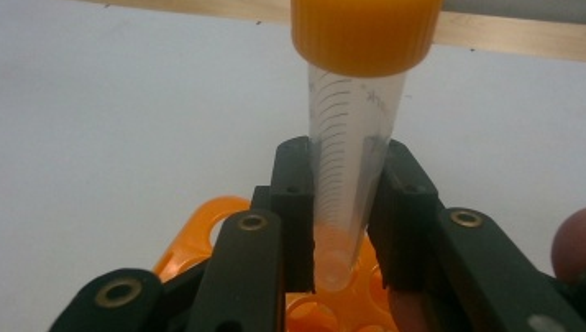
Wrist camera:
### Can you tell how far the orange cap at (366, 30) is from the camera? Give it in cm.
4.2

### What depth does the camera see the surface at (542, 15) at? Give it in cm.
149.7

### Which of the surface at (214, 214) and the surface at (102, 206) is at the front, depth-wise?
surface at (214, 214)

